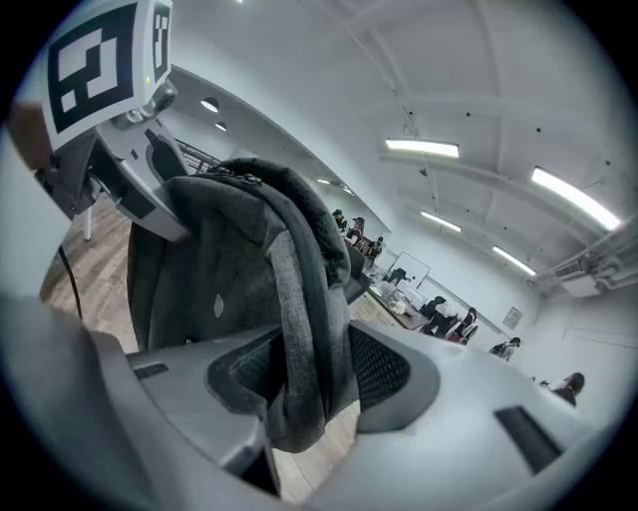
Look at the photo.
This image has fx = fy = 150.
depth at the point at <428, 223> ... 509 centimeters
the point at <358, 274> z distance from camera ... 111 centimeters
the point at <332, 171> depth from viewpoint ... 361 centimeters
how much farther the point at <402, 186> is than the point at <245, 266> ... 456 centimeters
